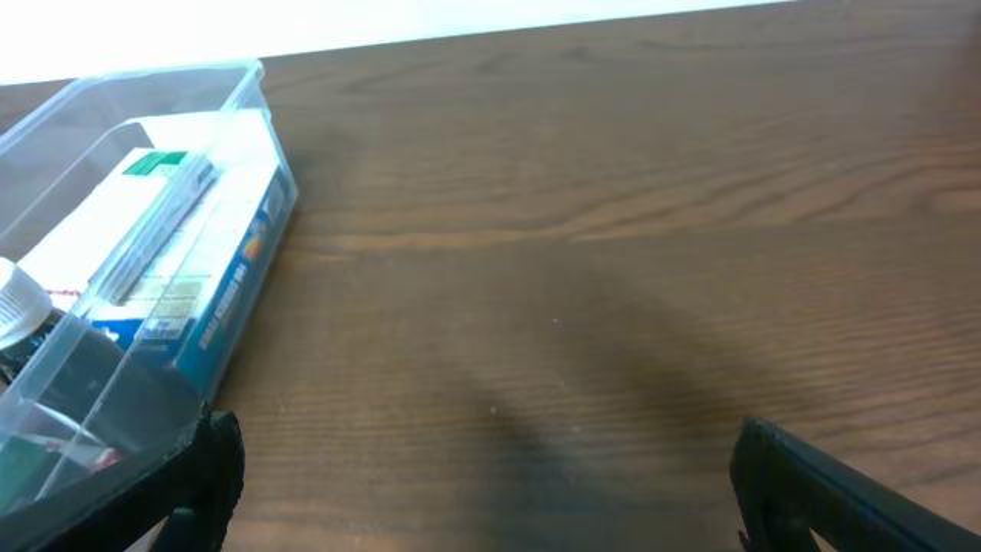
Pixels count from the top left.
**left shift needed to align gripper with the white cap at (25, 301)? Answer in JSON.**
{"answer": true}

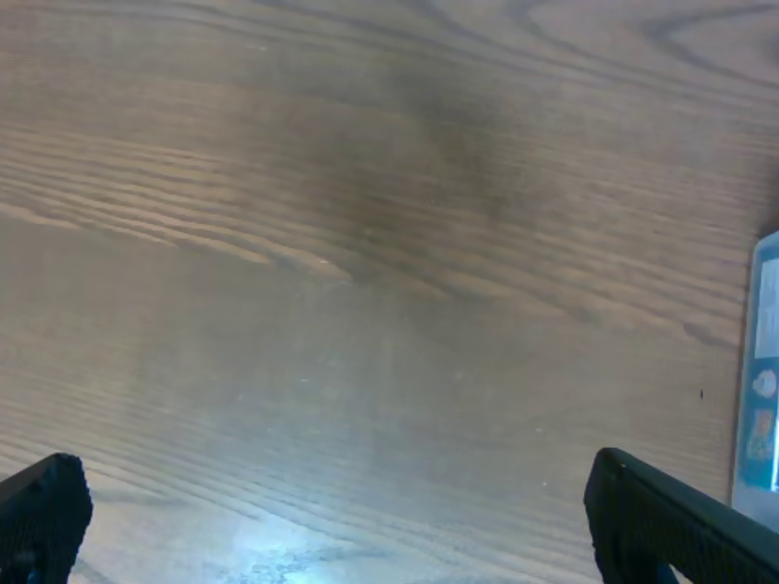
**left shift needed to align gripper with the barcode at (771, 270)? Answer in JSON.**
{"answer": false}

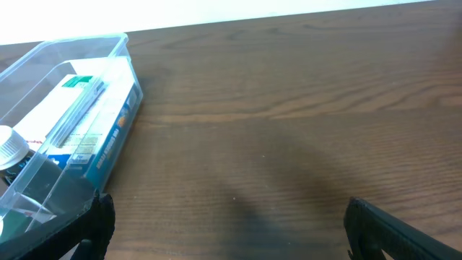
**left shift needed to align gripper with the white cap at (13, 144)? Answer in JSON.**
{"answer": true}

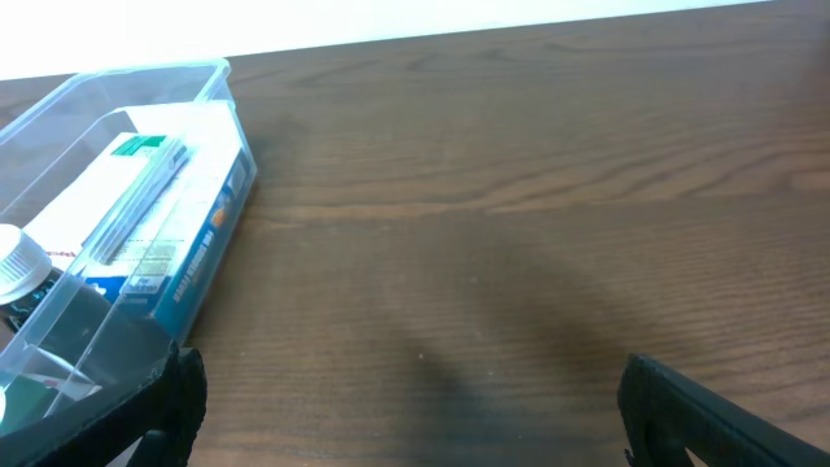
**left shift needed to align gripper with the white cap at (23, 258)? Answer in JSON.**
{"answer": true}

